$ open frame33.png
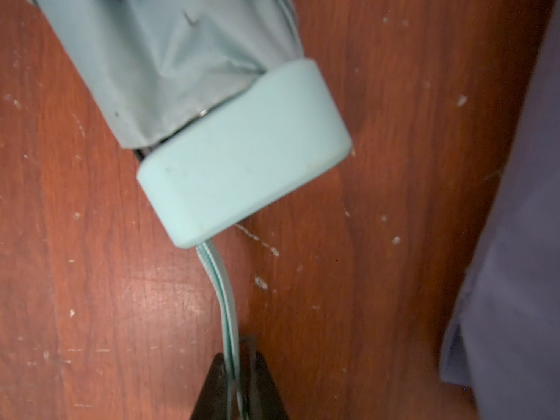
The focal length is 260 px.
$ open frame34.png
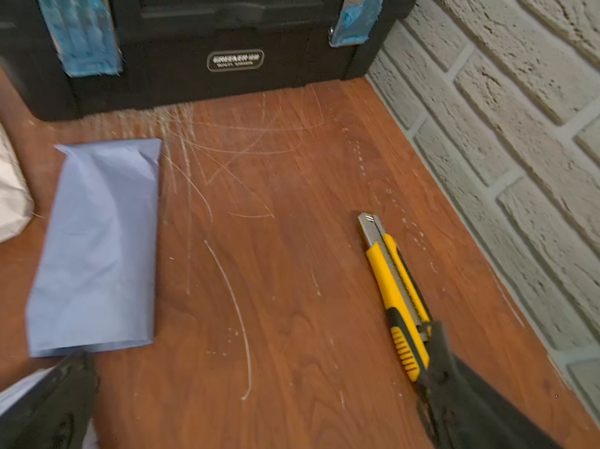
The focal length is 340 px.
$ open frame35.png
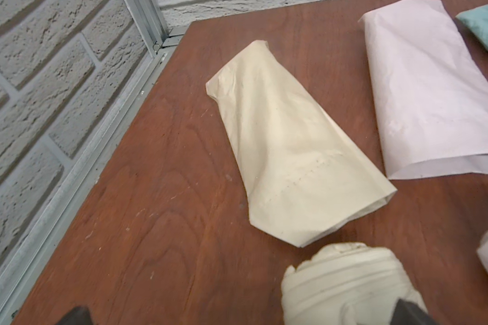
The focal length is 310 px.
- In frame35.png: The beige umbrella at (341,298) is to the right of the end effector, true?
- yep
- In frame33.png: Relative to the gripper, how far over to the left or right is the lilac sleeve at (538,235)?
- right by 3 inches
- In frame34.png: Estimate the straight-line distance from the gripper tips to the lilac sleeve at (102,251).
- 8 inches
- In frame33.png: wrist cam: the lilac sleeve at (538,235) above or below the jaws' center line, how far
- up by 2 inches
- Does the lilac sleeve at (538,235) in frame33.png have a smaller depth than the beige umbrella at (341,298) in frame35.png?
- yep
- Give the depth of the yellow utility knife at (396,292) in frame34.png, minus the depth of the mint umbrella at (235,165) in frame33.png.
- 9 inches
